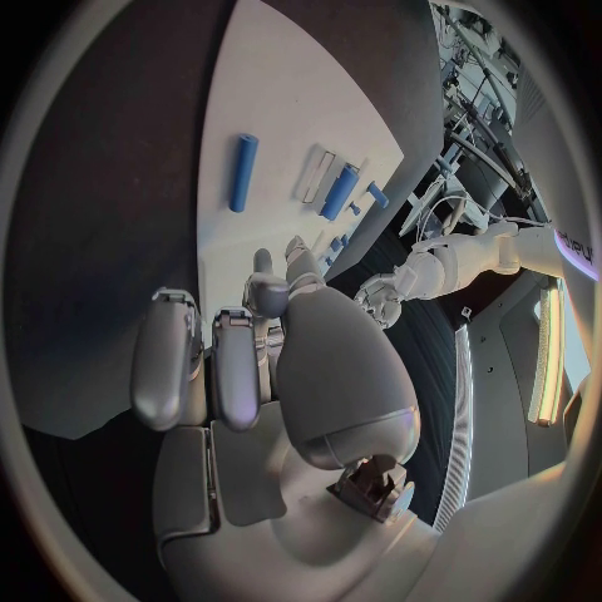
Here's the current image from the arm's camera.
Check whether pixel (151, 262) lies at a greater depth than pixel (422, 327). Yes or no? No.
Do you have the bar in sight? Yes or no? Yes.
